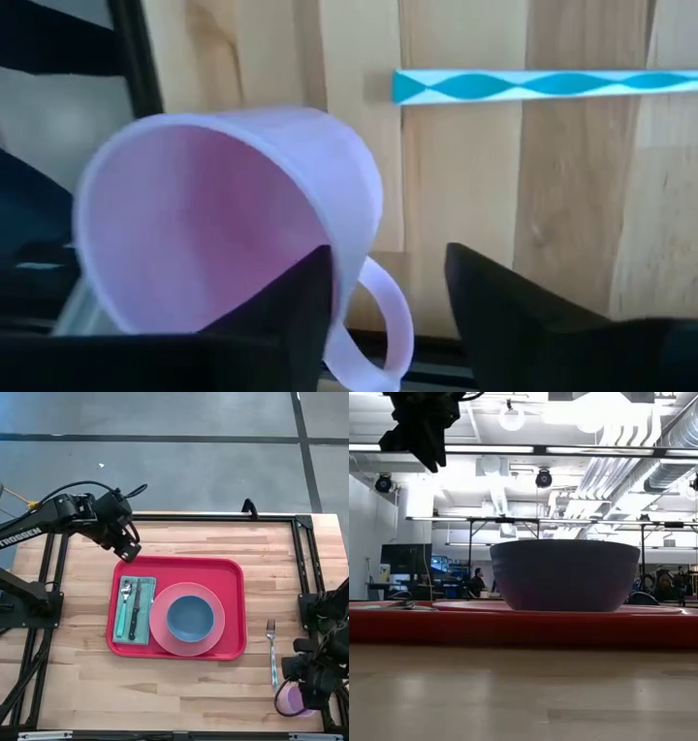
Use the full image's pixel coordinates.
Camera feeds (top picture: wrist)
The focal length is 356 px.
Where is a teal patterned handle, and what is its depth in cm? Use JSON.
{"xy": [547, 84], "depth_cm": 14.4}
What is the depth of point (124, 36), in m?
0.189
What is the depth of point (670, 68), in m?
0.137
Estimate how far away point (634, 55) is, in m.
0.138
